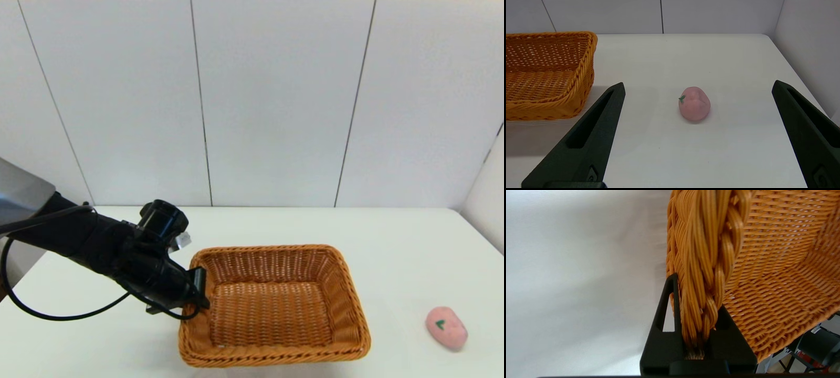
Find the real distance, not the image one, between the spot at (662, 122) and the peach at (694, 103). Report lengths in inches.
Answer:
About 3.5 inches
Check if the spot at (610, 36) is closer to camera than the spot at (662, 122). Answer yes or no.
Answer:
No
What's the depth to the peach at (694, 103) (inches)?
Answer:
About 17.4 inches
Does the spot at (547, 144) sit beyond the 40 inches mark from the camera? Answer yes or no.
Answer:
No
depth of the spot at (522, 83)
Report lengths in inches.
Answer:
About 20.5 inches
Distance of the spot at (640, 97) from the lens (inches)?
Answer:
About 20.7 inches
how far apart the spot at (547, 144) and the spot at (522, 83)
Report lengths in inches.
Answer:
About 9.5 inches
